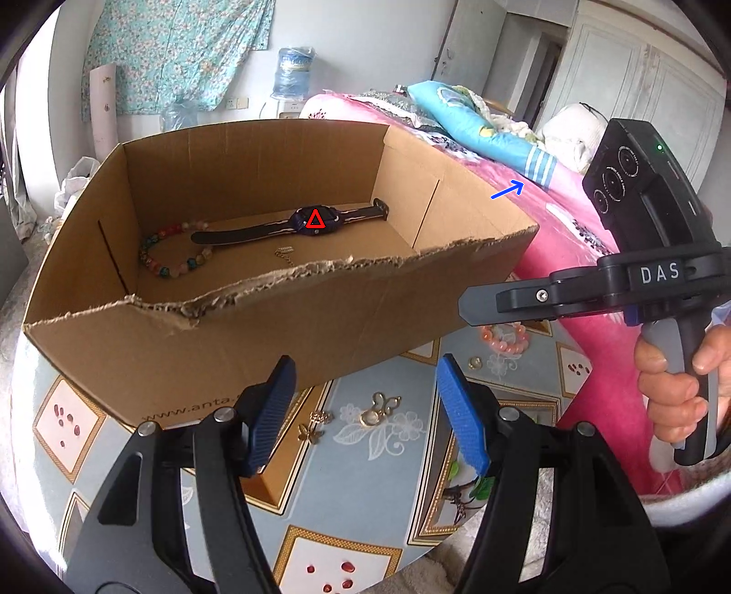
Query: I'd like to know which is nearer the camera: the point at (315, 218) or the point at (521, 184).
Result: The point at (315, 218) is nearer.
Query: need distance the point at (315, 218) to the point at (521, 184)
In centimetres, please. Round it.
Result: Around 53 cm.
